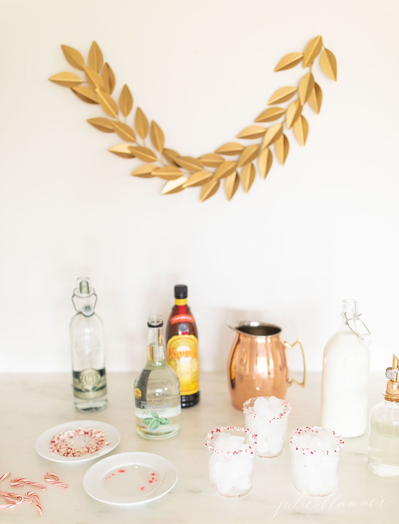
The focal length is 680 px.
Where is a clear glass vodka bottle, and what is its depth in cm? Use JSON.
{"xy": [87, 350], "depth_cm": 159.8}
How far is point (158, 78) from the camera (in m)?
1.663
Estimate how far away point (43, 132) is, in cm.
170.4
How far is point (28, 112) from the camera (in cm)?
169.5
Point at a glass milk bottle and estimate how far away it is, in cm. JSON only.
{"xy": [346, 376], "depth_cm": 142.5}
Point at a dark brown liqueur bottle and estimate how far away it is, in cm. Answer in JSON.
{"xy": [184, 347], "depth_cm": 157.4}
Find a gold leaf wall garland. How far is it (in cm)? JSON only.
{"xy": [218, 159], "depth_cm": 167.9}
